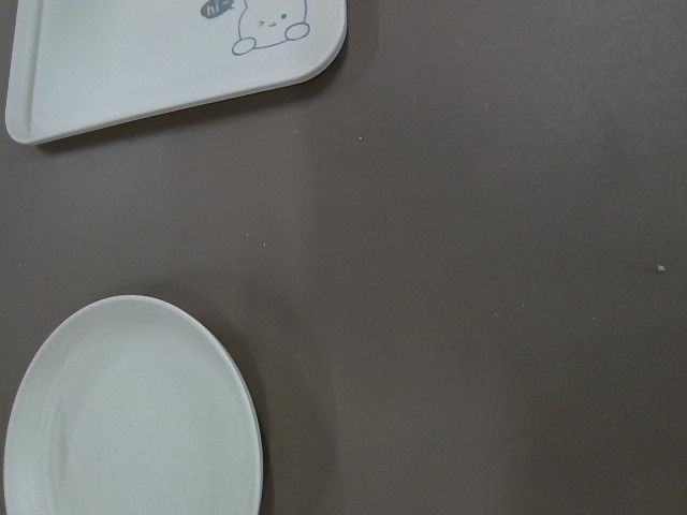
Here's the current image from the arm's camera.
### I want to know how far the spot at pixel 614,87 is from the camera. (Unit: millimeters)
About 253 mm.

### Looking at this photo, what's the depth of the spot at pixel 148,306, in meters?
About 0.308 m.

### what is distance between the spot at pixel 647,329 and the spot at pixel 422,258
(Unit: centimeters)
About 11.3 cm.

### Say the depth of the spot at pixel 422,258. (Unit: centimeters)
About 27.6 cm.

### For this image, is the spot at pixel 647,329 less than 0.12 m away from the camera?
No.

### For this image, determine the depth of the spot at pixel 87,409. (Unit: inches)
About 13.5 in.

